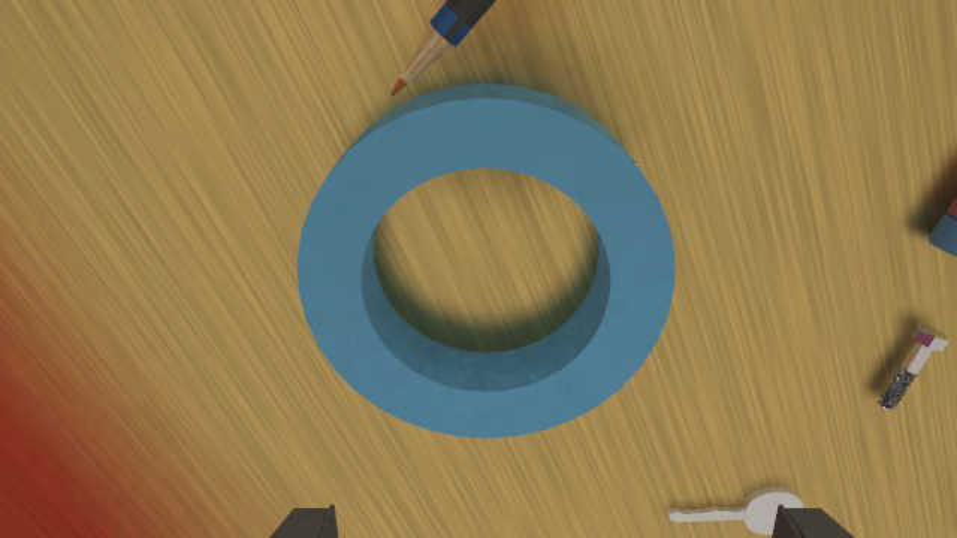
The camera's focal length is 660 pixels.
Query: Measure the sideways offset of the bolt from the jaws. Report lengths in centimeters. Reply in plain English.
Result: Maybe 13.7 cm to the right.
Query: What distance lies between the roll of tape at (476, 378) and the tips of the gripper, in centimeters? Reply in plain English.
Result: Around 11.4 cm to the roll of tape.
Query: how far left-right is the key relative to the hand
Report lengths in centimeters. Reply in plain English.
Result: I'd say 9.5 cm to the right.
Query: Where is the spot at (775, 492) left-right relative to the gripper fingers, and how far, in centimeters? Reply in plain English.
Result: From here, 10.3 cm to the right.
Query: Please say distance from gripper finger tip until the spot at (370, 251). Report lengths in centimeters. Reply in plain English.
Result: My estimate: 12.5 cm.
